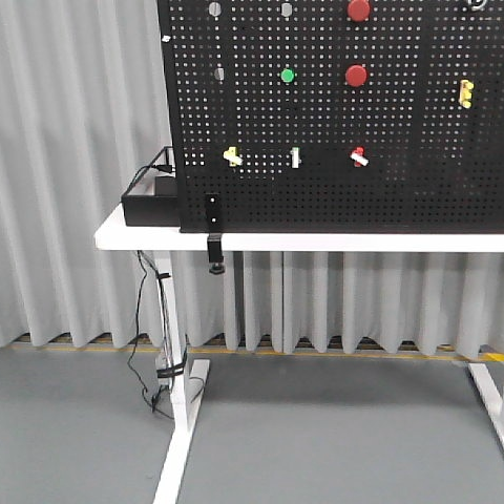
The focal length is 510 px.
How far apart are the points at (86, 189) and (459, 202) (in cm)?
141.5
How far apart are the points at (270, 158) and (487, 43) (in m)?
0.452
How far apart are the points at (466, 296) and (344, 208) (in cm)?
104.2
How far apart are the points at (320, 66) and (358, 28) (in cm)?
9.3
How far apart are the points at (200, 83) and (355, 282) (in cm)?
110.9
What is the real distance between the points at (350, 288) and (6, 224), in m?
1.333
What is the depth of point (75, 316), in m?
2.094
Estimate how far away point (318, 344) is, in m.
2.050
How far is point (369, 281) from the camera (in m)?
1.983
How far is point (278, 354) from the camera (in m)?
2.061
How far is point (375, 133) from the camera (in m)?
1.010
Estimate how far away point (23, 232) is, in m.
1.928
